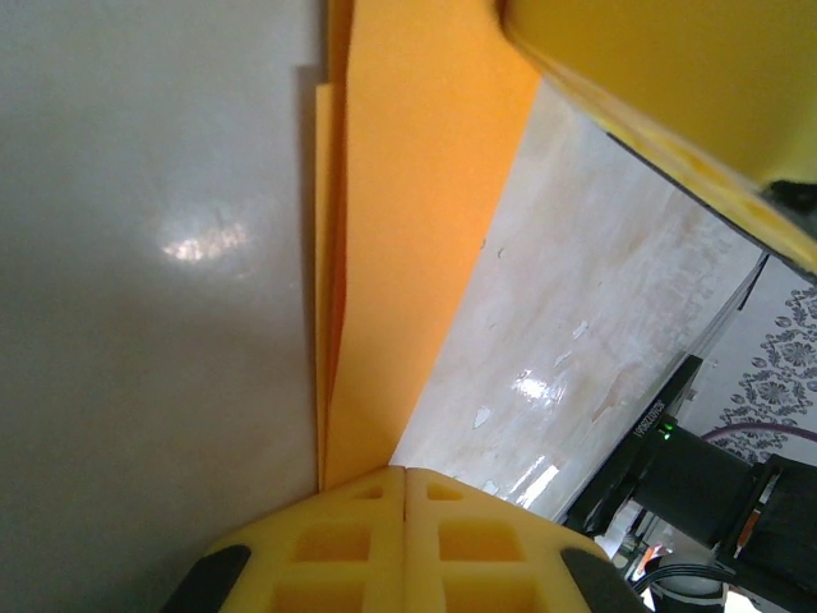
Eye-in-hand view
lateral/vertical alignment correction for the orange paper at (441,90)
=> 0.4 centimeters right, then 6.9 centimeters up
From this vantage point, how far off is the orange paper at (441,90)?
=> 5.8 centimeters
